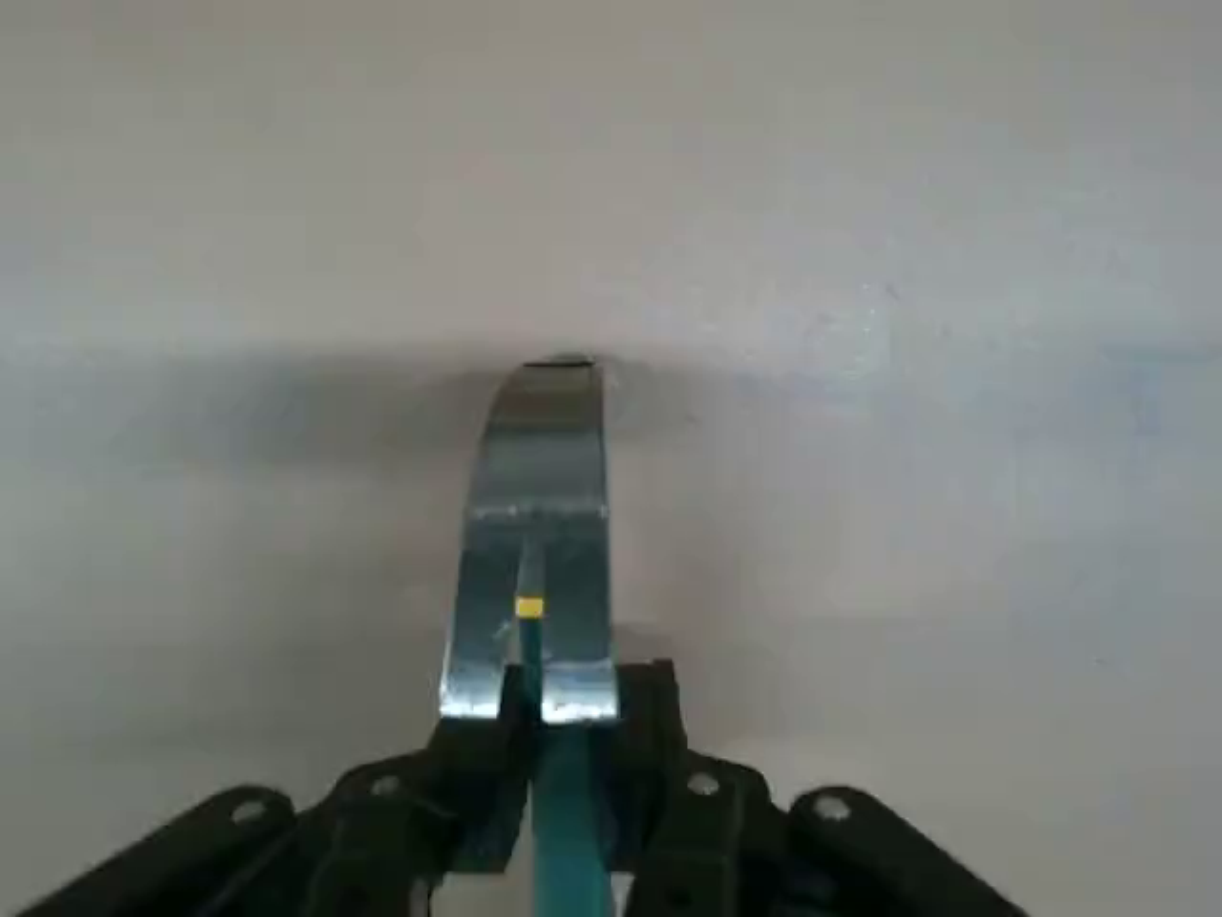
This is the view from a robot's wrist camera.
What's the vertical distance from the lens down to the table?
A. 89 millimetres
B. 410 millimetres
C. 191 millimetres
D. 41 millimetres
C
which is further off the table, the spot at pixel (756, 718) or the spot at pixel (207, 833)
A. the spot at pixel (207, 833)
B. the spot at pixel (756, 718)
A
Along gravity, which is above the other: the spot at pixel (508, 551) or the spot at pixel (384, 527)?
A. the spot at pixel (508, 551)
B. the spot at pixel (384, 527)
A
